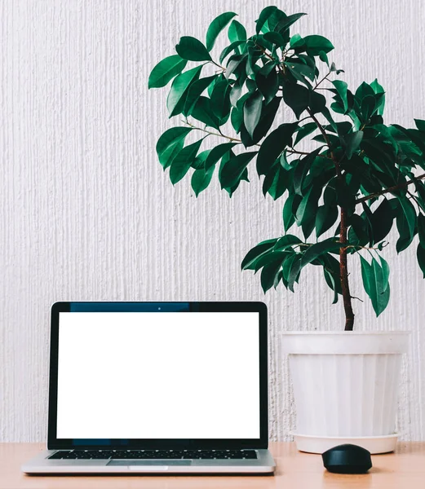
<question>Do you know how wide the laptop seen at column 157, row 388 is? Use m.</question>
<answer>My estimate is 0.322 metres.</answer>
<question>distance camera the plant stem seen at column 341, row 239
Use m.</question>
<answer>Close to 1.360 metres.</answer>
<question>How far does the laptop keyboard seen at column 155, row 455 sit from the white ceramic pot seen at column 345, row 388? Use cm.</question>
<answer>Around 28.6 centimetres, point to point.</answer>
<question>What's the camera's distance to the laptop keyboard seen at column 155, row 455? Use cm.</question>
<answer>Estimated at 132.6 centimetres.</answer>
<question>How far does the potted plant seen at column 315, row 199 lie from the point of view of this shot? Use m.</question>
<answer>Close to 1.330 metres.</answer>
